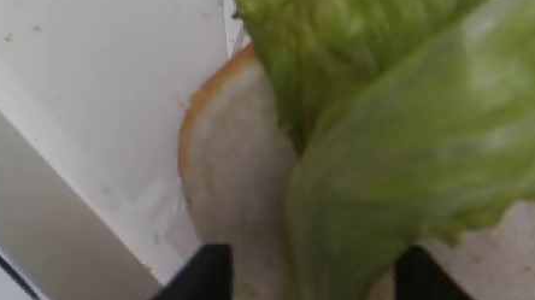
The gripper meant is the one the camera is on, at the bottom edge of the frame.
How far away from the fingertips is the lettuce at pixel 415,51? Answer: 5.4 cm
